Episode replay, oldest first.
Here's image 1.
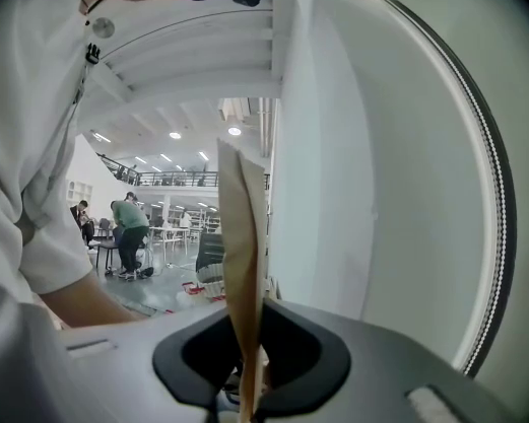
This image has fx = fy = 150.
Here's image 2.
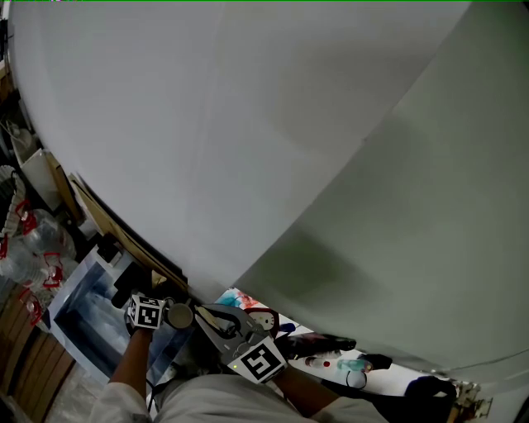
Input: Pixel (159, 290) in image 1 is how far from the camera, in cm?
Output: 165.2 centimeters.
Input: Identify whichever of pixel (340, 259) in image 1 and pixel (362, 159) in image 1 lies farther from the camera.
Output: Pixel (340, 259) in image 1.
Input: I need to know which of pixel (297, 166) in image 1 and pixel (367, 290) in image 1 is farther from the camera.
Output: Pixel (297, 166) in image 1.
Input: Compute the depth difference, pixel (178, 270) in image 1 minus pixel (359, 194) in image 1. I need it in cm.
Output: 244.6 centimeters.
